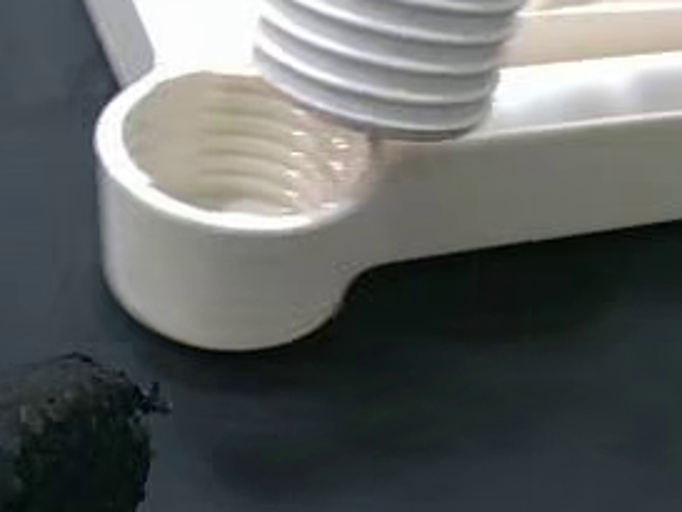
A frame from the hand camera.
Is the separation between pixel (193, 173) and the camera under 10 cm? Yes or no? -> No
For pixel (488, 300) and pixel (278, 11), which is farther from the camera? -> pixel (488, 300)
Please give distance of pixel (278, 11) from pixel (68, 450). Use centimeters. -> 9.7
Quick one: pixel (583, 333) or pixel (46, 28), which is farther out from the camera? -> pixel (46, 28)
